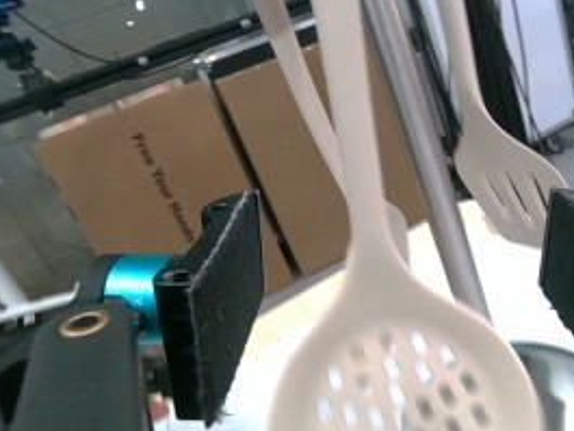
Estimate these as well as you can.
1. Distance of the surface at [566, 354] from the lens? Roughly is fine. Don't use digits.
One foot
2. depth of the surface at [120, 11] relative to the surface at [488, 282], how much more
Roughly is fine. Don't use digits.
Seven feet
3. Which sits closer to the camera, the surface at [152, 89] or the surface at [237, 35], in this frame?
The surface at [237, 35]
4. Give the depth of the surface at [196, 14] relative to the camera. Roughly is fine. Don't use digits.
Nine feet
